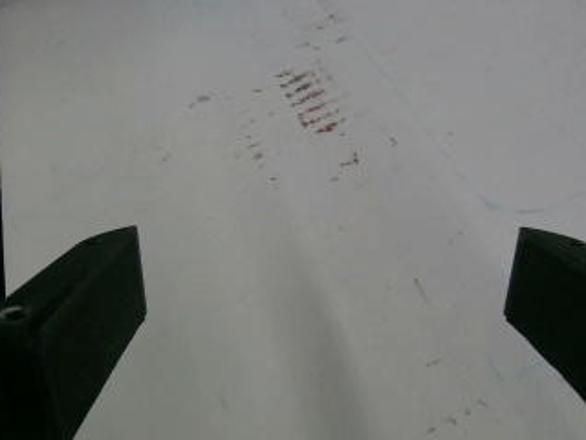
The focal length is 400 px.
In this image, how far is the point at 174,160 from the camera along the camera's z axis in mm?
287

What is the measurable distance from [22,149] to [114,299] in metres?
0.295

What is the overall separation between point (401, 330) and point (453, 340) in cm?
2.7

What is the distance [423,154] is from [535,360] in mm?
138

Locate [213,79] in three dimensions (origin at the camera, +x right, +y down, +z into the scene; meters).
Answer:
(-0.065, -0.114, 0.322)

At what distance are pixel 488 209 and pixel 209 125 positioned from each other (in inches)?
7.94

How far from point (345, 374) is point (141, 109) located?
247mm

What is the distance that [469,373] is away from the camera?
0.679 ft

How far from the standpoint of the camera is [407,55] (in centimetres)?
31.6

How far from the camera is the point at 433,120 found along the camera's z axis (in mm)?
285

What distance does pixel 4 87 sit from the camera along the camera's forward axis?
34.0 cm

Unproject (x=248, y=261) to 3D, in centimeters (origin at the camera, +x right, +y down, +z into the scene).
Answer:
(-2.8, 2.5, 24.6)

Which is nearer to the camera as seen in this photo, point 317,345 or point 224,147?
point 317,345

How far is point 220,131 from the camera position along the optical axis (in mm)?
296

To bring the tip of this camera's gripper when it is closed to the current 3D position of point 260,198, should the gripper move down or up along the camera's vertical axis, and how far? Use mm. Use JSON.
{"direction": "up", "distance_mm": 20}

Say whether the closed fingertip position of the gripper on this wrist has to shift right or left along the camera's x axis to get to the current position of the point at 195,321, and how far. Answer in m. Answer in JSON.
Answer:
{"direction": "left", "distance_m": 0.064}

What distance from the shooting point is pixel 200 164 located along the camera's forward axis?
28.3 centimetres

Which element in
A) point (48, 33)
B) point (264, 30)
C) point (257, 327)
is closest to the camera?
point (257, 327)

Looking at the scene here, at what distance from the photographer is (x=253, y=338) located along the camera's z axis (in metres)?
0.224

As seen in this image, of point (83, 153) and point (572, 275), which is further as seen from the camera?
point (83, 153)

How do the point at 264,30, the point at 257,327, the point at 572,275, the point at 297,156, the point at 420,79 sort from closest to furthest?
the point at 572,275 → the point at 257,327 → the point at 297,156 → the point at 420,79 → the point at 264,30

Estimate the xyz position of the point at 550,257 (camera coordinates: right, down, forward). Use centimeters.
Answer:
(5.2, 0.8, 8.1)

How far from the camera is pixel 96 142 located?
301 millimetres

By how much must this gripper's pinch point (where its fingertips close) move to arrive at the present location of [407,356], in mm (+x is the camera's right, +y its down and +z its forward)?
(54, 66, 100)

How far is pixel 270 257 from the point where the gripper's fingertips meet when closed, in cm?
13.6

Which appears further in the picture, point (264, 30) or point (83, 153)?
point (264, 30)

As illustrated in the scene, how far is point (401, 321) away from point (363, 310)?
0.071 ft
